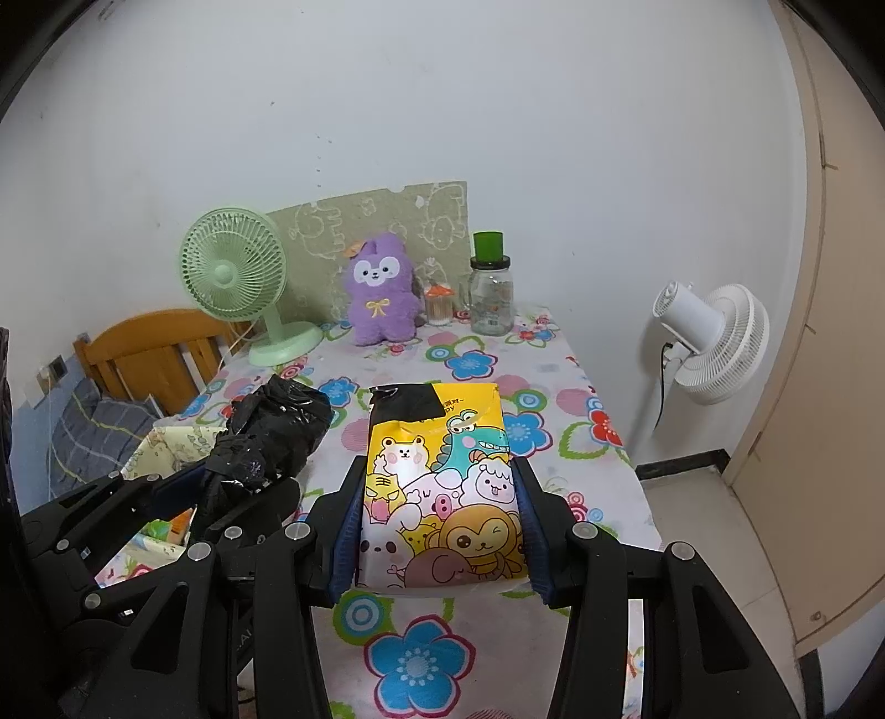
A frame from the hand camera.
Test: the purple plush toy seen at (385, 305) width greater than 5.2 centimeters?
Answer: Yes.
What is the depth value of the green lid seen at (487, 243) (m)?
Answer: 0.544
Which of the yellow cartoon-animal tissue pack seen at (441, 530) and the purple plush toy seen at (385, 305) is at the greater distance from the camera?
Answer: purple plush toy
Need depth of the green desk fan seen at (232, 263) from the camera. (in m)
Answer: 0.465
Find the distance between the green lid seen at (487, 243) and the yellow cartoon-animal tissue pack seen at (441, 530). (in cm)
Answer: 53.5
